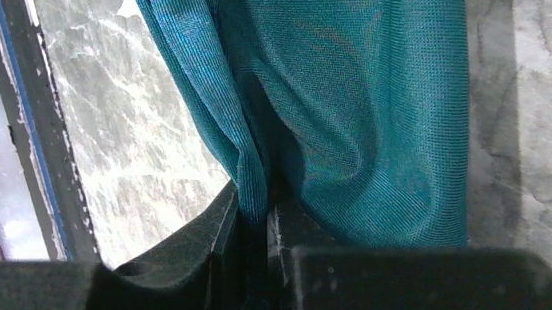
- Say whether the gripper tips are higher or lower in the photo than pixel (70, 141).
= lower
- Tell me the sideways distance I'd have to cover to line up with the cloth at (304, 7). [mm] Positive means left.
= -14
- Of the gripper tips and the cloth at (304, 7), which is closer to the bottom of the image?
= the gripper tips
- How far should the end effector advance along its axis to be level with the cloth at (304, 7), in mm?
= 24
